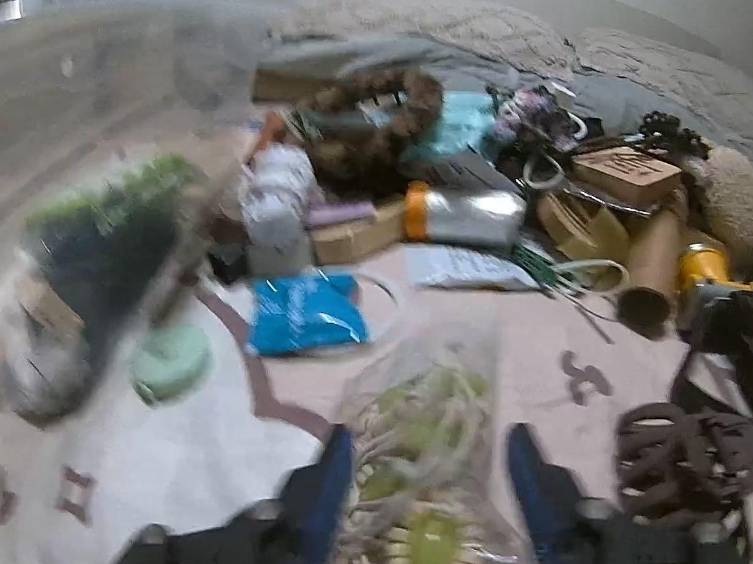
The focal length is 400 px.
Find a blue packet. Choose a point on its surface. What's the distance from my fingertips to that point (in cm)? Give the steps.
Where the fingertips would meet: pixel (425, 437), depth ≈ 13.1 cm
Blue packet: pixel (305, 316), depth ≈ 20.7 cm
Forward = object depth - fingertip depth = 20.7 - 13.1 = 7.6 cm
Right of the fingertips ≈ -6.5 cm
Down from the fingertips ≈ -4.5 cm
Total distance = √(forward² + right² + down²) = √(7.6² + (-6.5)² + (-4.5)²) = 11.0 cm
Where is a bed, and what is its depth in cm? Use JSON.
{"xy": [109, 473], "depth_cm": 12.9}
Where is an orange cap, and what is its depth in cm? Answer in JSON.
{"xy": [417, 212], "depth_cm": 28.2}
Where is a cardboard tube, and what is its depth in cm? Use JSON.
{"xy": [656, 268], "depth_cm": 23.6}
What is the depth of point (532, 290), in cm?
26.3
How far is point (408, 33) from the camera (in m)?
0.633
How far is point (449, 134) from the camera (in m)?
0.295
